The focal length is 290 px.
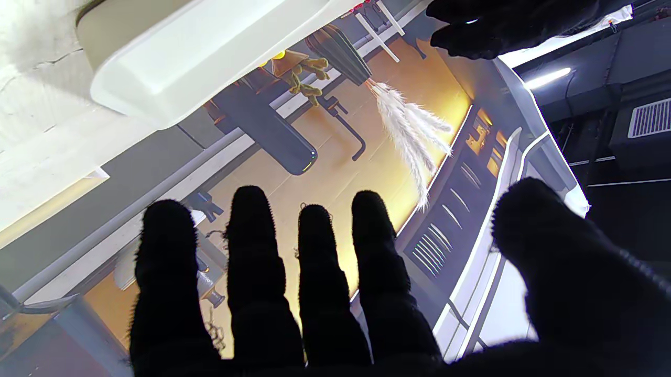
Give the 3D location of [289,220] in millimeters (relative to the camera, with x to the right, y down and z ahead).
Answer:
(-79, 62, 543)

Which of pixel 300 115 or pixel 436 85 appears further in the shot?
pixel 436 85

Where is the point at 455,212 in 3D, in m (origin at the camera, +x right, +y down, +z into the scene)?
(0.330, 0.066, 0.759)

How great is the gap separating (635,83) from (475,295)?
4279 mm

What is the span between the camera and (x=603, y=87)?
11.401 feet

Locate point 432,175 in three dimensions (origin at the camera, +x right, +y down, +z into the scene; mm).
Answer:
(269, -34, 758)

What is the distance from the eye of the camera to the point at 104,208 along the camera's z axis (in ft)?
1.399

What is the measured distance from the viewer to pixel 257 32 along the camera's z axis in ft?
1.222

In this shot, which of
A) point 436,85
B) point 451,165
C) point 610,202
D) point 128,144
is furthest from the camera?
point 610,202

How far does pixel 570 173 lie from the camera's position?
1155 mm

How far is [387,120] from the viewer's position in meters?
0.744

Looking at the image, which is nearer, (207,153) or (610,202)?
(207,153)

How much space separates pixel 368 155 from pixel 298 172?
0.614ft

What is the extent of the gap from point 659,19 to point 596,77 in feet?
2.467

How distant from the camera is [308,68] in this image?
683mm

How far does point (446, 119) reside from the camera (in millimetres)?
886

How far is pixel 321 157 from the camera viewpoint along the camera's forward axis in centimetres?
61.7

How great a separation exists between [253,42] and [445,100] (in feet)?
2.355

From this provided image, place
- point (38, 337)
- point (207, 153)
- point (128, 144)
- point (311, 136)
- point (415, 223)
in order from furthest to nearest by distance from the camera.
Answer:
point (415, 223), point (311, 136), point (207, 153), point (128, 144), point (38, 337)

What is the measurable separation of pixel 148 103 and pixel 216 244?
0.261 m

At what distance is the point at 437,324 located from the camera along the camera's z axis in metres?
0.637

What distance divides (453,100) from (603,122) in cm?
385.6
